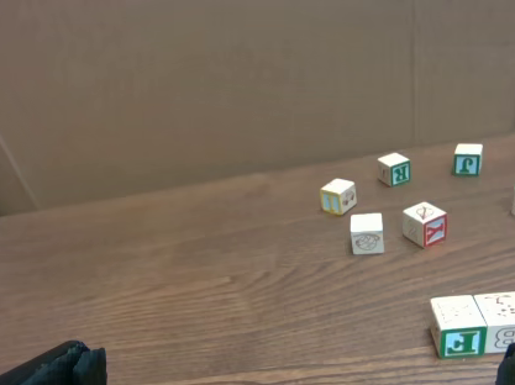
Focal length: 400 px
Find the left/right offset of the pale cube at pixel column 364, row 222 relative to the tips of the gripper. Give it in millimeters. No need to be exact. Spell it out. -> Right seventy-eight millimetres.
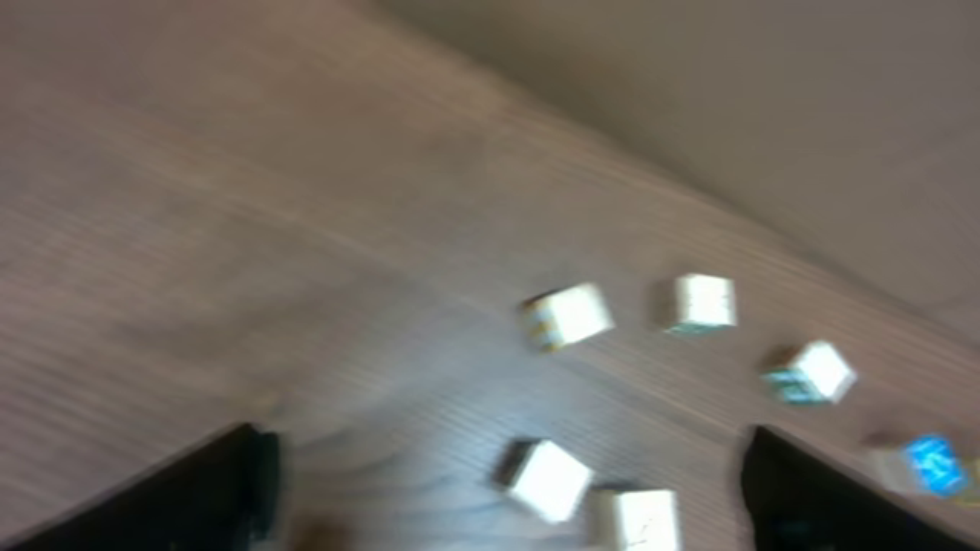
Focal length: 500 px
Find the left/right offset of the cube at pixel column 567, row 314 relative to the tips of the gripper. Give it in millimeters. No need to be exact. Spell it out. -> Right forty-three millimetres.
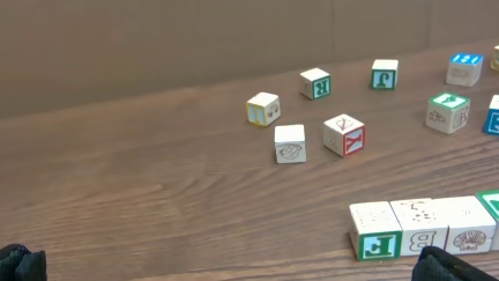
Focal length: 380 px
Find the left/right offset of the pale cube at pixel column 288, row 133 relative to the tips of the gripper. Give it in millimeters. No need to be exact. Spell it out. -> Right seventy-eight millimetres.
